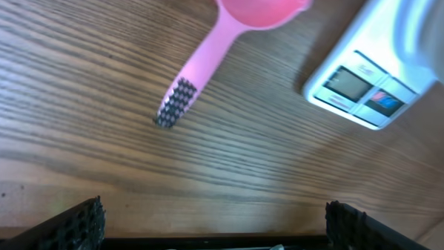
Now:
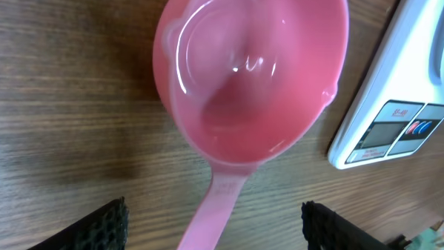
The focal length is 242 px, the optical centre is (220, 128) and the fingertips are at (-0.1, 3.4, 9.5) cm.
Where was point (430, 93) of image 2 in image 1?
[395, 66]
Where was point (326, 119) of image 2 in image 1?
[308, 54]
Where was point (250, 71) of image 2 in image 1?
out of view
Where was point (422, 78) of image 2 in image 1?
[386, 45]
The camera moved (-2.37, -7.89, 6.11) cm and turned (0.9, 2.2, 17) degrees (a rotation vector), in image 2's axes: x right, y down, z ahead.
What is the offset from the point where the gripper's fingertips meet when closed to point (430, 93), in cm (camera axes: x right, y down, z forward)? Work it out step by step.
Same point in image 1: (395, 66)
Lens distortion: small
Without the rotation = (395, 66) rotated by (-0.9, -2.2, -17) degrees = (356, 26)
Shift in x = 356 - 430 = -74 px
Pixels from centre = 356 - 220 = 136 px
Depth = (focal length * move right - pixels from centre * move ahead) / shift = (242 * (-2.37) - 136 * 6.11) / (-74) = (-573.54 - 830.96) / (-74) = -1404.5 / (-74) = 19.0 cm
Right of the camera: about 16.8 cm
Down from the camera: about -2.8 cm
From the fingertips = (right, down, depth) - fingertips = (16.8, -2.8, 19.0) - (-0.1, 3.4, 9.5) = (16.9, -6.2, 9.5) cm
If I closed now, would that point be between the fingertips? no
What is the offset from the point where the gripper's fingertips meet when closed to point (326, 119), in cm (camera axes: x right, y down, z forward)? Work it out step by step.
Same point in image 1: (308, 54)
Lens distortion: small
Without the rotation = (308, 54) rotated by (-0.9, -2.2, -17) degrees = (273, 38)
Shift in y = 38 - 119 = -81 px
Pixels from centre = 38 - 128 = -90 px
Depth = (focal length * move down - pixels from centre * move ahead) / shift = (242 * (-7.89) - (-90) * 6.11) / (-81) = (-1909.38 - (-549.9)) / (-81) = -1359.48 / (-81) = 16.8 cm
Right of the camera = (x - centre x) * depth / focal length = (326 - 220) * 16.8 / 242 = 7.4 cm
Down from the camera = (y - centre y) * depth / focal length = (119 - 128) * 16.8 / 242 = -0.6 cm
From the fingertips = (right, down, depth) - fingertips = (7.4, -0.6, 16.8) - (-0.1, 3.4, 9.5) = (7.5, -4.0, 7.3) cm
If I closed now, would that point be between the fingertips? no
